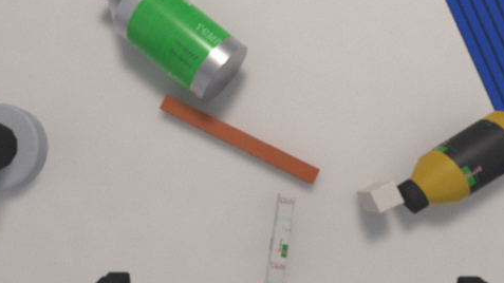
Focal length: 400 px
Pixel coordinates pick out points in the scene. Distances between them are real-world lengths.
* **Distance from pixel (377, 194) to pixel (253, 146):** 0.125m
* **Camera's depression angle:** 83 degrees
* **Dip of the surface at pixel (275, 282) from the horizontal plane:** 0 degrees
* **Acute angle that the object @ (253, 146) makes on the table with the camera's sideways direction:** 27 degrees
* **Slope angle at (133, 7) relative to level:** 17 degrees
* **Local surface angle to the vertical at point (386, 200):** 90 degrees
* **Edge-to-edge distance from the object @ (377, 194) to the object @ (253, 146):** 0.043m
